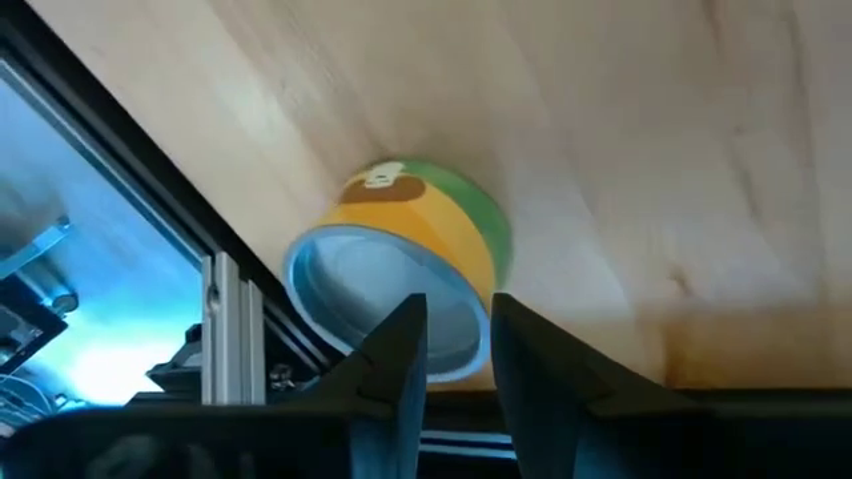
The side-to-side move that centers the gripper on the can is 14 mm to the left.
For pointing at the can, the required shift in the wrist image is up.
